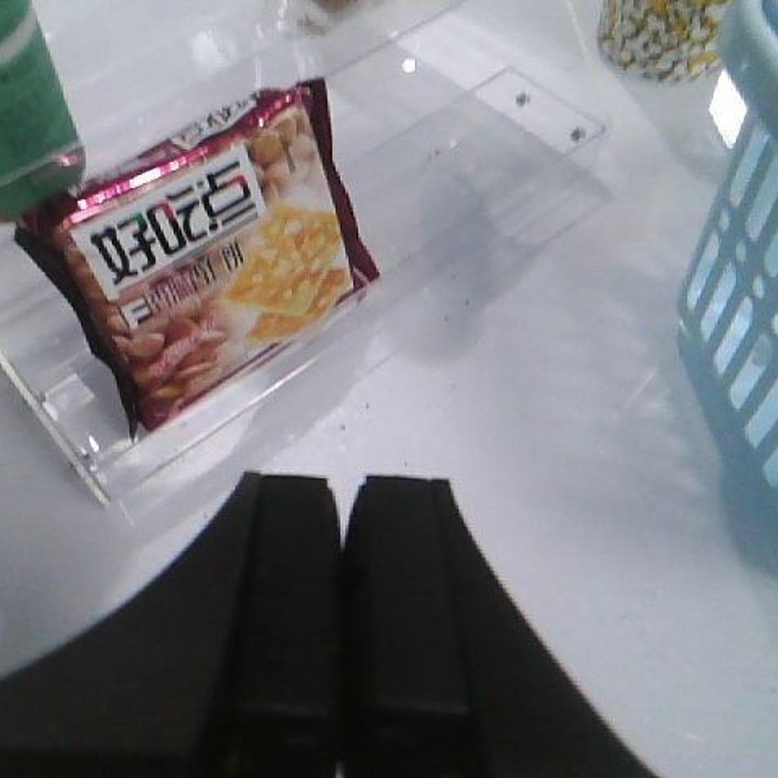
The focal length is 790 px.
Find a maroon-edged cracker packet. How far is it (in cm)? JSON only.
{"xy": [200, 255], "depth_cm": 33.6}
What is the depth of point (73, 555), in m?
0.357
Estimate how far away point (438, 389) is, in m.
0.404
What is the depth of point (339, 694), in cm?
7.3
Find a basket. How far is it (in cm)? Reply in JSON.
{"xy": [772, 295], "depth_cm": 31.3}
